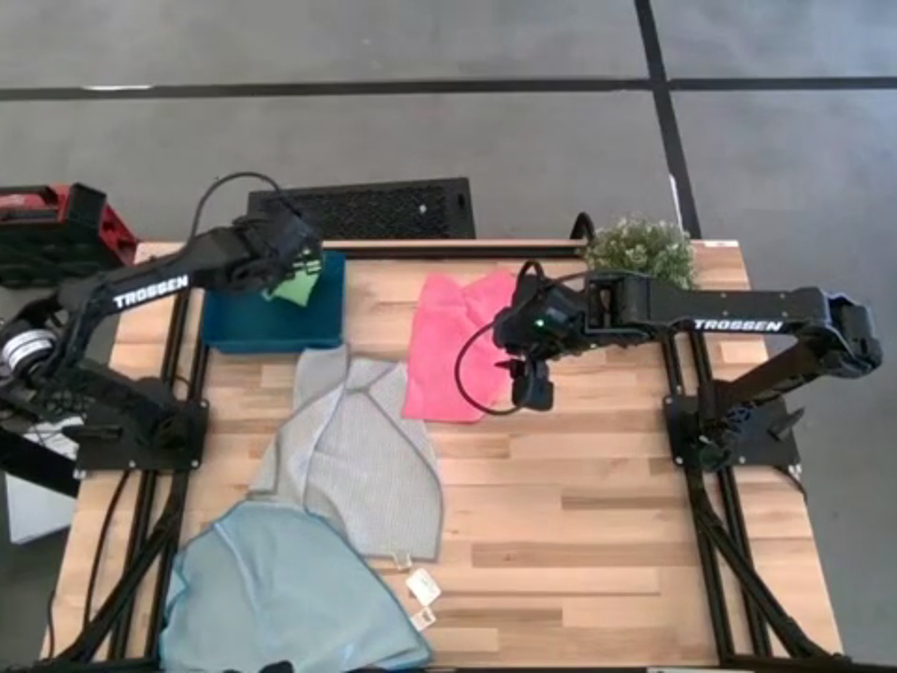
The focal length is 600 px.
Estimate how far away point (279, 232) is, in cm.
81.6
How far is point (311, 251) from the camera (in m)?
0.94
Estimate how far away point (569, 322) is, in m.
0.70
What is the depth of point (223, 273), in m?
0.77
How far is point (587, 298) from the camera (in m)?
0.71
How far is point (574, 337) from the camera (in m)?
0.74
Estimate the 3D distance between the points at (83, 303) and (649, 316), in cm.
63.2
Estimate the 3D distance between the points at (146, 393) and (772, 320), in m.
0.83
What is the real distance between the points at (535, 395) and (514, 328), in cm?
9.7
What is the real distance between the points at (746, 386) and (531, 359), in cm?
31.0
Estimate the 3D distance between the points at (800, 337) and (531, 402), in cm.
31.9
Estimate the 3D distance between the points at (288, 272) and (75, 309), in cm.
34.9
